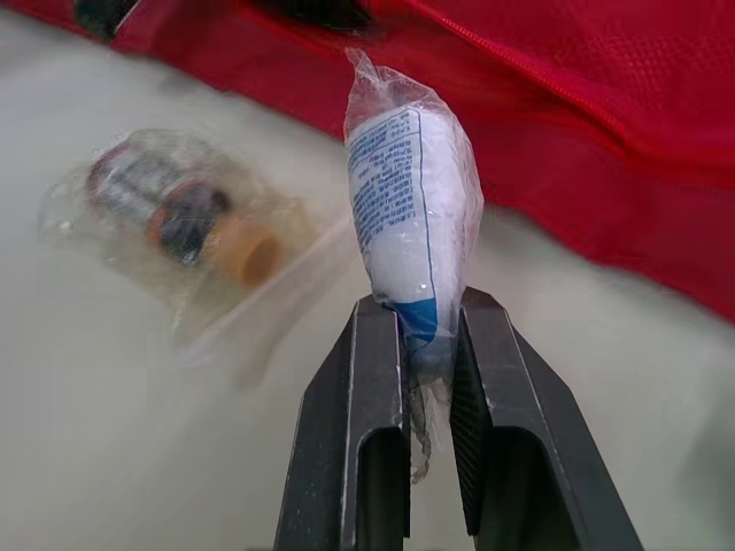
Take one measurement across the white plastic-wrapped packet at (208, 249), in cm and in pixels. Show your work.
Actual size ≈ 8.3 cm
Edges: (93, 159), (296, 318)
Size in pixels = √((296 - 93)² + (318 - 159)²) = 258 px
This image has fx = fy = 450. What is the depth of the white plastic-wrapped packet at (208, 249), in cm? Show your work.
Depth = focal length × actual size / size in pixels = 450 × 8.3 / 258 = 14.5 cm
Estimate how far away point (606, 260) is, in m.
0.137
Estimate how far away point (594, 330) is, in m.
0.129
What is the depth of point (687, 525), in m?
0.105
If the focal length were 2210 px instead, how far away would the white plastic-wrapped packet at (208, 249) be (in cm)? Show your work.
Depth = focal length × actual size / size in pixels = 2210 × 8.3 / 258 = 71.1 cm
